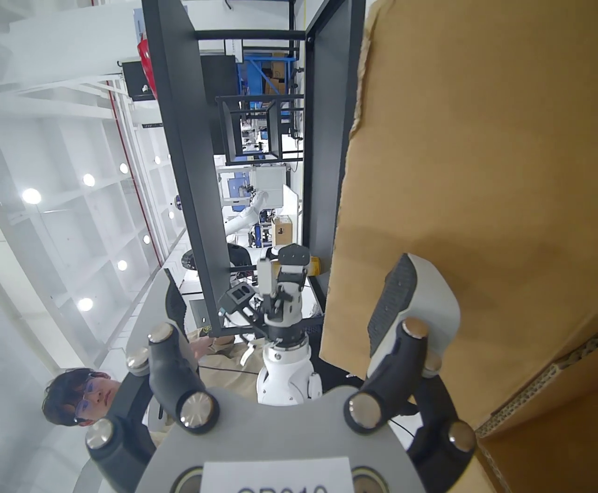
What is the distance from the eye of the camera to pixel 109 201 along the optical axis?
4299mm

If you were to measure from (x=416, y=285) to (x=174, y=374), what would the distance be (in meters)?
0.085

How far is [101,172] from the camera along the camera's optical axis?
13.715ft

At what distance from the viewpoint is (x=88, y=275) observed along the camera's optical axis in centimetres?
377.0

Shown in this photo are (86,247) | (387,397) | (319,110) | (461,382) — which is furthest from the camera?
(86,247)

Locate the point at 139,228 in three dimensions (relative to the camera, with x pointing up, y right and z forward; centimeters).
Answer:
(35.2, -348.0, 493.1)

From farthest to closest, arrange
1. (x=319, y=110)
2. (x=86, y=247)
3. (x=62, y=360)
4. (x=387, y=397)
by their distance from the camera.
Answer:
(x=86, y=247)
(x=62, y=360)
(x=319, y=110)
(x=387, y=397)

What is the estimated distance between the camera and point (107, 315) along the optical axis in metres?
4.101

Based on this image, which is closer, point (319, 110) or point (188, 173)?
point (188, 173)

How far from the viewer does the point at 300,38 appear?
2.060 ft

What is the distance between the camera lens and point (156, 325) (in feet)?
0.276

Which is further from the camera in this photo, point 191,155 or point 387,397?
point 191,155

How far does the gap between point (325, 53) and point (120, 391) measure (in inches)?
28.23

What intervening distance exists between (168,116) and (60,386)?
0.877 m

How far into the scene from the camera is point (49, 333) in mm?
3080

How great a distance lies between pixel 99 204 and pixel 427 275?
217.21 inches

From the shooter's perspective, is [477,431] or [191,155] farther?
[191,155]

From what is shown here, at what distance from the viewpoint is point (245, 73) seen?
302.9cm

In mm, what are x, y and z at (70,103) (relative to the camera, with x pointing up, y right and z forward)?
(2402, -3797, 3427)

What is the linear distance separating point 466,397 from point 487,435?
4.1 centimetres

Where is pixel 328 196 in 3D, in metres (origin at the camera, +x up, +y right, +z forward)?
(0.126, 0.087, 0.599)

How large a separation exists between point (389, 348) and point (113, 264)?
5459 mm

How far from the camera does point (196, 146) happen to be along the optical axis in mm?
508
